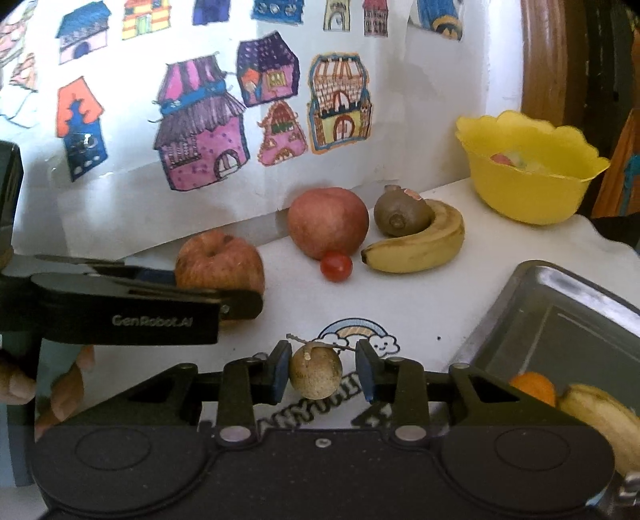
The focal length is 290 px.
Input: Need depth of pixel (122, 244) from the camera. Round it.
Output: about 0.21 meters
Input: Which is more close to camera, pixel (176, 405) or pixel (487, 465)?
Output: pixel (487, 465)
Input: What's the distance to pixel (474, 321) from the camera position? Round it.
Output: about 0.20 meters
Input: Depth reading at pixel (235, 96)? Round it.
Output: about 0.20 meters
